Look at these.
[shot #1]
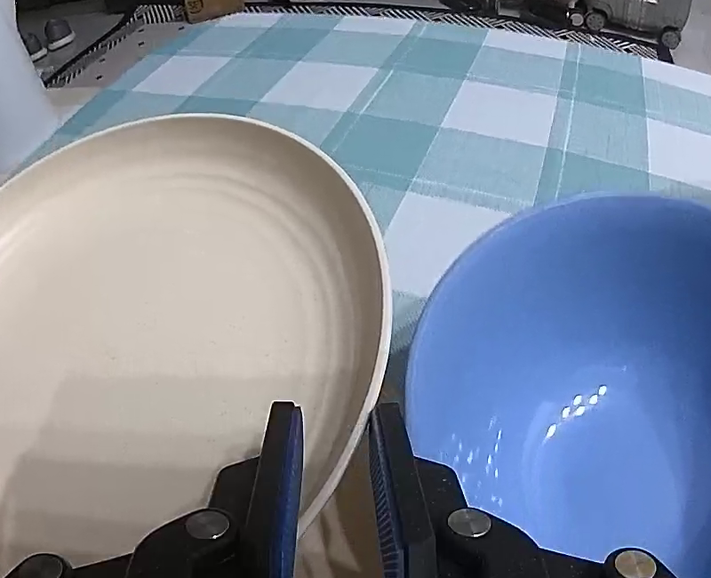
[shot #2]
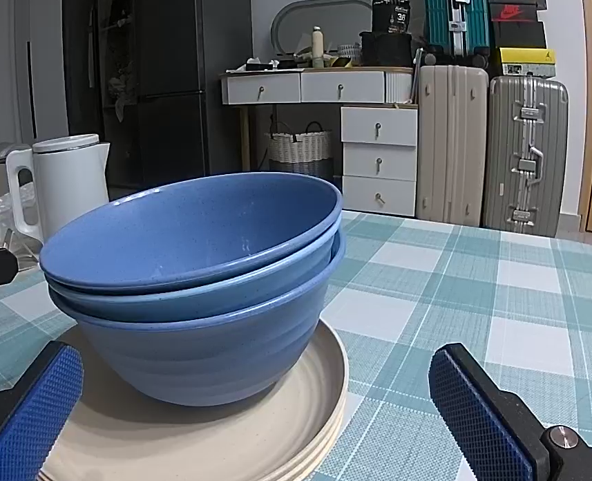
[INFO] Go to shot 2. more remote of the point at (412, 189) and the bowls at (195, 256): point at (412, 189)
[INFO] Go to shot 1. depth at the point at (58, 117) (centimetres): 75.8
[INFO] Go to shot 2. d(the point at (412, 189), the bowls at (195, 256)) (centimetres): 223.3
